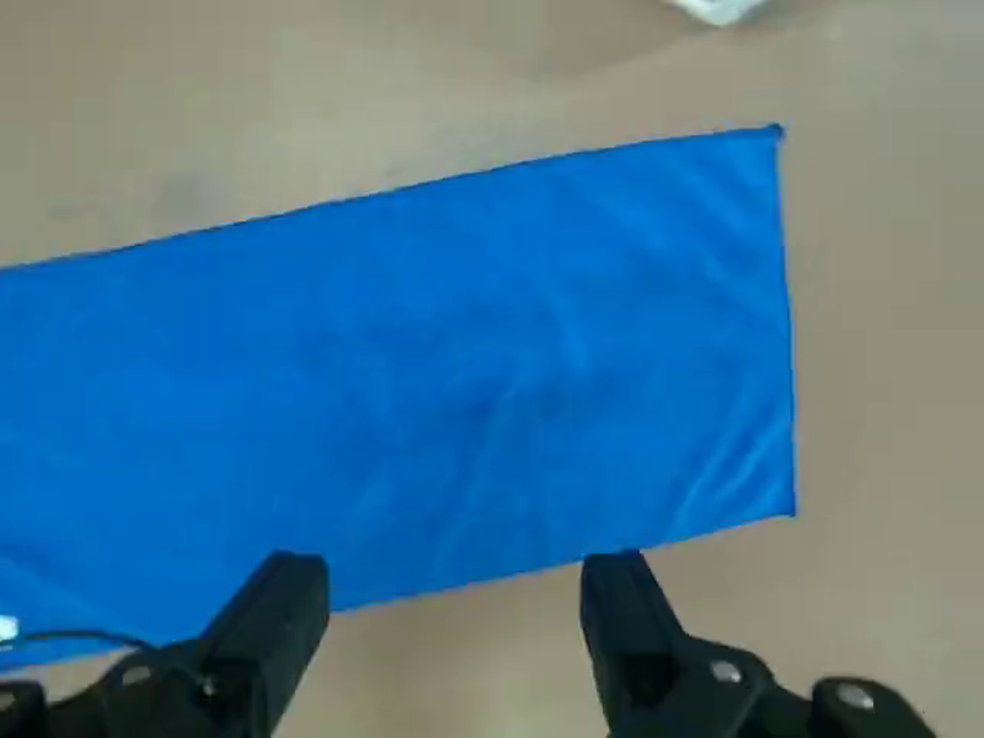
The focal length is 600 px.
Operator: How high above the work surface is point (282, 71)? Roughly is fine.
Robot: roughly 0 centimeters
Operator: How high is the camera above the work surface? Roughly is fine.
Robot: roughly 48 centimeters
